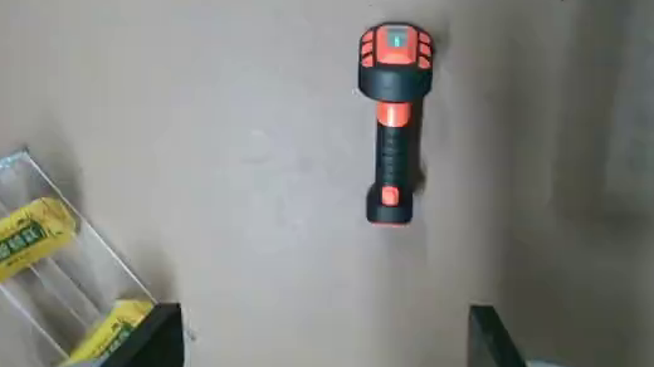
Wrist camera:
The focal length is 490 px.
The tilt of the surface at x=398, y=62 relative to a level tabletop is 36 degrees.
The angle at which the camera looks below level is 71 degrees.
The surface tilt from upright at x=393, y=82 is 88 degrees.
